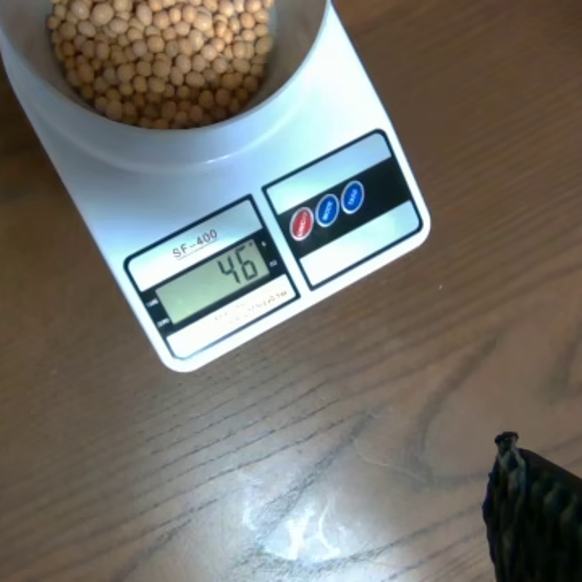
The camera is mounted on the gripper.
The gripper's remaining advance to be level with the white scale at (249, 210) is 16.8 centimetres.
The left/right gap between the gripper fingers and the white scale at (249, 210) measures 0.4 centimetres to the right.
